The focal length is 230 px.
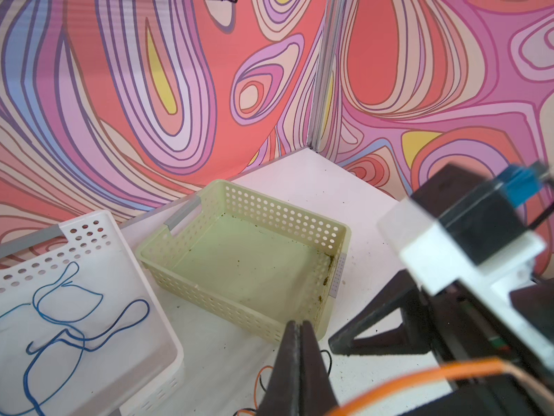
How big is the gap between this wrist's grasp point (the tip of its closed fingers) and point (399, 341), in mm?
128

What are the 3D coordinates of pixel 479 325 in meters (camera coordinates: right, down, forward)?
(0.110, 0.059, 0.117)

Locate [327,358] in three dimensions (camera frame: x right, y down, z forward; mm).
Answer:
(77, 208, 343)

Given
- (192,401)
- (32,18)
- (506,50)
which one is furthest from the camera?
(506,50)

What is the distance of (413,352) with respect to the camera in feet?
0.57

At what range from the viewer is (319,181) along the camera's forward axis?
0.67 m

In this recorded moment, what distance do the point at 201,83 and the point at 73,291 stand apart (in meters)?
0.42

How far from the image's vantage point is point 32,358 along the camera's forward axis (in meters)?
0.34

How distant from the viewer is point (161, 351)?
343 millimetres

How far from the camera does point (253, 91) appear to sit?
1.973 feet

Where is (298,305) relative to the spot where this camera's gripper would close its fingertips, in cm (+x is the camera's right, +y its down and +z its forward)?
(3.0, 10.5, 30.2)

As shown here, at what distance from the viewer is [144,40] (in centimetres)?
41.6

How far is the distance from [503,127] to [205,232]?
653 mm

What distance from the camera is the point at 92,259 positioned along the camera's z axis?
0.44 m

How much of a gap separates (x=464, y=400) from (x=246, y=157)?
0.66m

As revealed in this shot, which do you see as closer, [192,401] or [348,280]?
[192,401]

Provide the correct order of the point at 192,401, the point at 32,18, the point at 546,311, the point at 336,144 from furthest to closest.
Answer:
the point at 336,144
the point at 32,18
the point at 192,401
the point at 546,311

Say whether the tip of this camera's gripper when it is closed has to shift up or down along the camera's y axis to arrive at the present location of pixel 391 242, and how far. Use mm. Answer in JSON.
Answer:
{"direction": "up", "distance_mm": 35}

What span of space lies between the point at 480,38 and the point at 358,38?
10.91 inches

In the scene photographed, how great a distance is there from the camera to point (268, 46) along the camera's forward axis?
56.4 centimetres

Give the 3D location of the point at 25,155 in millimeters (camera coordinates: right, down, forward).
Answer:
(-387, -77, 396)

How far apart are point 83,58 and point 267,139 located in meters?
0.43

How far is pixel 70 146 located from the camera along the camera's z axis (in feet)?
1.40

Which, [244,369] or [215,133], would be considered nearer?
[244,369]

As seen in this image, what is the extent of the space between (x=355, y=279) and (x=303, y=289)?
106 mm

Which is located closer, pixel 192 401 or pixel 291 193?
pixel 192 401

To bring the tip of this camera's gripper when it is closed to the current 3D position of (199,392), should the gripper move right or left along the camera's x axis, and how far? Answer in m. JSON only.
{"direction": "left", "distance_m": 0.106}
